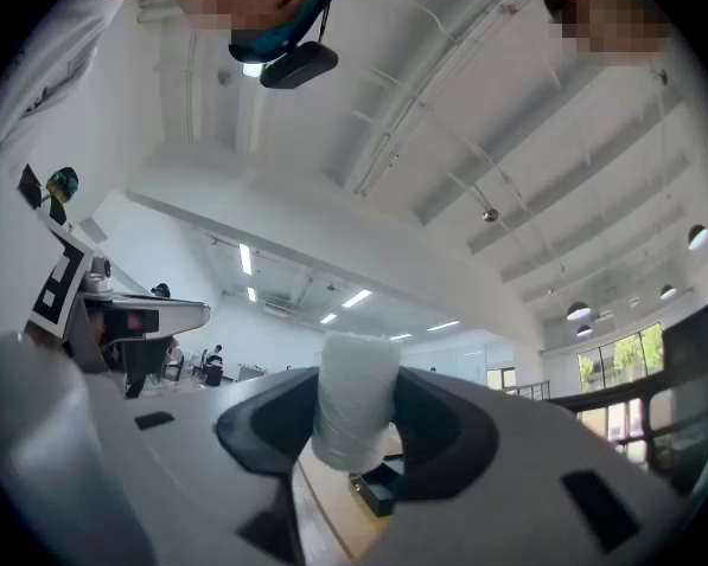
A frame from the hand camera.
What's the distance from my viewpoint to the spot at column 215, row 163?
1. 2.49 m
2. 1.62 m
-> 2
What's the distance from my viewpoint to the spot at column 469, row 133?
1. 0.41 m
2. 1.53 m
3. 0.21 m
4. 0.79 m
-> 2
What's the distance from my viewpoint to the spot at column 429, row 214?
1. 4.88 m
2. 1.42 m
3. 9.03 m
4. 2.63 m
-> 4
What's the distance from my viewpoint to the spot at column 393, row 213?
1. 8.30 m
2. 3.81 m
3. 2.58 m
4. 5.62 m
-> 3
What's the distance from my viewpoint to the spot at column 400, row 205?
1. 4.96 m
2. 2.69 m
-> 2
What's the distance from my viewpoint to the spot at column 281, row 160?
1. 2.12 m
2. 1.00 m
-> 1
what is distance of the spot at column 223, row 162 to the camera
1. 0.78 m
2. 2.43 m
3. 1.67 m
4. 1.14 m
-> 3
